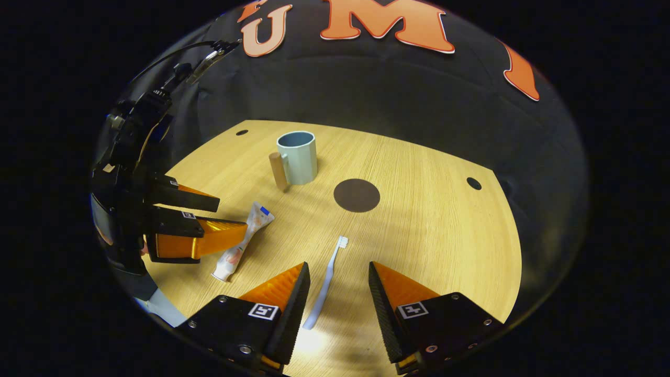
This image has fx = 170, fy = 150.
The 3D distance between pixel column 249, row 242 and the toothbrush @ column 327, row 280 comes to one hundred forty-five millimetres.
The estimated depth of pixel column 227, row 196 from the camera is three hundred twenty-one millimetres.
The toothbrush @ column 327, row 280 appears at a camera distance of two hundred four millimetres.
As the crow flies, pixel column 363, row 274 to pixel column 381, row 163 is three hundred nine millimetres.
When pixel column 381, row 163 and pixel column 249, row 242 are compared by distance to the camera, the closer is pixel column 249, row 242.
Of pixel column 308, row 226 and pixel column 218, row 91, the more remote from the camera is pixel column 218, row 91.
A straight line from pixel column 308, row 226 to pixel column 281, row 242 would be fifty-three millimetres long.
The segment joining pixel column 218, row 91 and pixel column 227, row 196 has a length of six hundred thirty-six millimetres.
